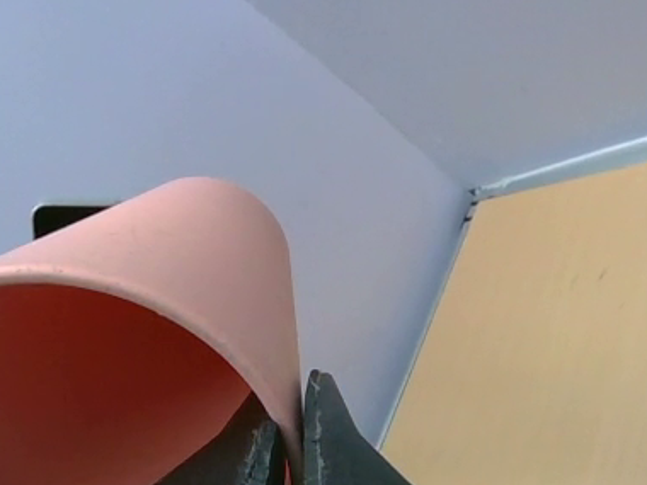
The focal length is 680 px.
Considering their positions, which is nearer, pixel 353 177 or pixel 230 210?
pixel 230 210

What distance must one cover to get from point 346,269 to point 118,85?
1.172 feet

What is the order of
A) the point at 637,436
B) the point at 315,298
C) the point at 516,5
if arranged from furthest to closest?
the point at 315,298 → the point at 516,5 → the point at 637,436

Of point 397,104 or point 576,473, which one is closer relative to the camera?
point 576,473

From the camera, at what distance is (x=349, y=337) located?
34.88 inches

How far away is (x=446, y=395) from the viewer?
81.6 cm

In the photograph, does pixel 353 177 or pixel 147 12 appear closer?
pixel 147 12

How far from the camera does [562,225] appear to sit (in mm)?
840

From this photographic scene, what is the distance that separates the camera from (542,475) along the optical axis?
25.39 inches

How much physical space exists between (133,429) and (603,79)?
0.725 m

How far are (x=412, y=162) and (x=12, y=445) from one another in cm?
85.7

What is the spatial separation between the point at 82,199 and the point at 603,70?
22.90 inches

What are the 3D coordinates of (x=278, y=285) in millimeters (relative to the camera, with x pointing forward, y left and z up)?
(172, 12, -11)

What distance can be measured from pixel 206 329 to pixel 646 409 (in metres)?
0.600

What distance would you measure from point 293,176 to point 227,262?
0.724 metres

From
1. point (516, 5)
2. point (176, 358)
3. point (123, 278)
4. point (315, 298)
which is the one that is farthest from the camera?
point (315, 298)

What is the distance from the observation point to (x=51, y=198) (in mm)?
709

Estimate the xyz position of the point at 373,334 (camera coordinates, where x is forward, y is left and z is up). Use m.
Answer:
(0.906, -0.068, -0.125)

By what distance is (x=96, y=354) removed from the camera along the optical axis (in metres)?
0.187

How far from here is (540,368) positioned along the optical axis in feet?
2.393

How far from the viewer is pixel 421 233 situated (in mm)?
965

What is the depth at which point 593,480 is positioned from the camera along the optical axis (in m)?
0.598

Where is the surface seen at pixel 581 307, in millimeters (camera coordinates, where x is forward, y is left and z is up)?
(737, -284, -72)
